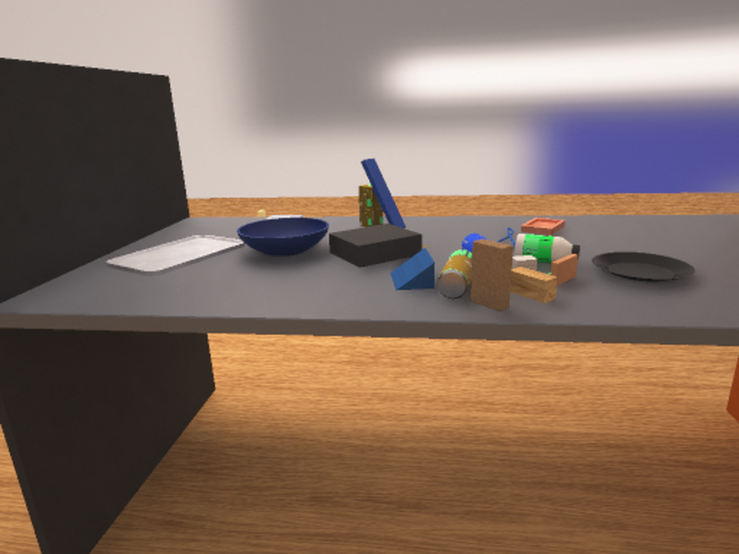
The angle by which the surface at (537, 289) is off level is 90 deg.
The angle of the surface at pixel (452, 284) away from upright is 0 deg.
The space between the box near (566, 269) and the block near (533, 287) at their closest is 49 mm.
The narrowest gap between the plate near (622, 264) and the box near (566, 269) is 43 mm.
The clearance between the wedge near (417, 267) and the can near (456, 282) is 12 mm.
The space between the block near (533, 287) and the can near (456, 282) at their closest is 63 mm.
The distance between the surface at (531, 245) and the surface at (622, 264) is 180 mm.
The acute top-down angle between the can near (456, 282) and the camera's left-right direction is 72 deg.
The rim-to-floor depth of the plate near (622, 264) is 14 mm.
